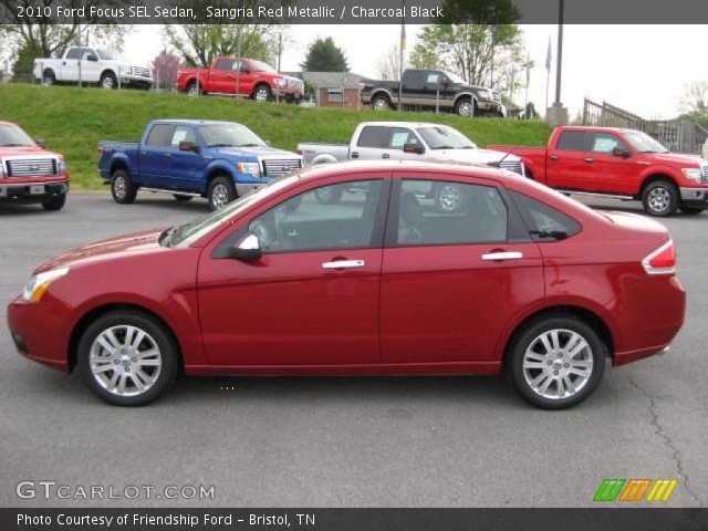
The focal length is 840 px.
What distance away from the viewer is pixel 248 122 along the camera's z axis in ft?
99.9

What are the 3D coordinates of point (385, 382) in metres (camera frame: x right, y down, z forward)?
(0.23, 0.84, 6.03)

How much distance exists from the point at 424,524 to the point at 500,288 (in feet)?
6.21

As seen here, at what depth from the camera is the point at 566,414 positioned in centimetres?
538

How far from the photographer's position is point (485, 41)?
2511 inches

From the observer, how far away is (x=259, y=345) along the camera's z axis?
5.36m

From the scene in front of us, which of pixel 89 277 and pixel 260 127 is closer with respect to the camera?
pixel 89 277

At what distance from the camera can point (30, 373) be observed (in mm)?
6191

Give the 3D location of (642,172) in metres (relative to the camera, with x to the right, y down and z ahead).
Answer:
(6.05, -1.96, 17.62)

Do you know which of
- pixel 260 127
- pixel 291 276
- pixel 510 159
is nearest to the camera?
pixel 291 276

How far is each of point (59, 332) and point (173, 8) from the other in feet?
202

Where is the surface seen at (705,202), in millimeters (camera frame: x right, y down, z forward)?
(7177, -1277, 17156)

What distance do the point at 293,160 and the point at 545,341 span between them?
11984 millimetres

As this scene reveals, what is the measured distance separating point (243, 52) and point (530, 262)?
222ft

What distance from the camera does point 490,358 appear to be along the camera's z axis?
17.8 ft

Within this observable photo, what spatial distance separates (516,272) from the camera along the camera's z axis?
5.32m

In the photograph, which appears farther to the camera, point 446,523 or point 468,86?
point 468,86

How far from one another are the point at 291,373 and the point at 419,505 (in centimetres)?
163

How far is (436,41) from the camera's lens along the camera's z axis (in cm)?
6450

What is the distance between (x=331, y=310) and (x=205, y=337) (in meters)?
0.83

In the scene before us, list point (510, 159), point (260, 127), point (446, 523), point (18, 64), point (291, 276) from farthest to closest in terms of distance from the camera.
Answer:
point (18, 64) → point (260, 127) → point (510, 159) → point (291, 276) → point (446, 523)

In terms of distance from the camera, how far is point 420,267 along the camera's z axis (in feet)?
17.4

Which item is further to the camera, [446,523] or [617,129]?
[617,129]
